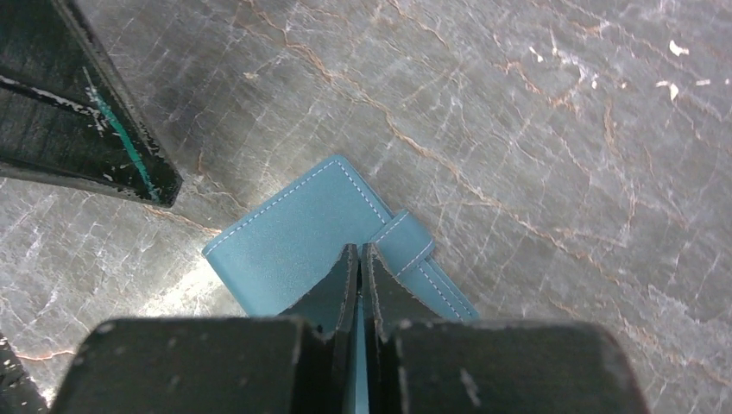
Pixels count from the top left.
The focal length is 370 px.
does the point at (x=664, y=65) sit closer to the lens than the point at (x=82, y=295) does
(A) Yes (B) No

(B) No

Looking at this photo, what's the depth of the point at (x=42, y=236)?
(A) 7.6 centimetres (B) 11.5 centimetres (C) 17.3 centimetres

(C) 17.3 centimetres

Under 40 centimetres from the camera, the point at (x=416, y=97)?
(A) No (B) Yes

(B) Yes

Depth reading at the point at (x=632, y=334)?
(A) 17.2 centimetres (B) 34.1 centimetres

(A) 17.2 centimetres

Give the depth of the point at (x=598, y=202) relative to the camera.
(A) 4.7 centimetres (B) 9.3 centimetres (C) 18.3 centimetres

(C) 18.3 centimetres

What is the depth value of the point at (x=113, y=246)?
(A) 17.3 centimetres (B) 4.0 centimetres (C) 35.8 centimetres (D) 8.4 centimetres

(A) 17.3 centimetres

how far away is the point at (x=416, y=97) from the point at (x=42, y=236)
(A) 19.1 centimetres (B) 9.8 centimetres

(A) 19.1 centimetres

